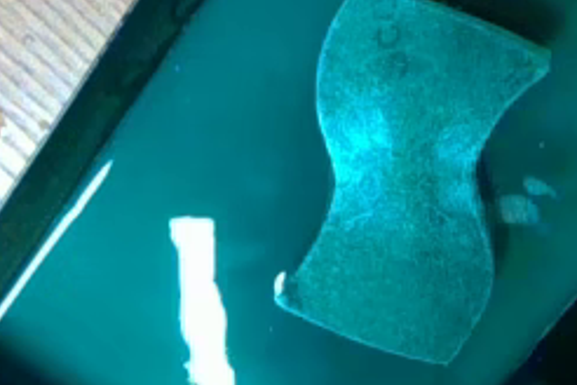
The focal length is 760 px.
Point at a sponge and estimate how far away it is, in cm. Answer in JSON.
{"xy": [428, 73], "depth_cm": 25.9}
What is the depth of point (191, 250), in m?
0.287
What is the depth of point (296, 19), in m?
0.267
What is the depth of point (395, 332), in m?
0.289
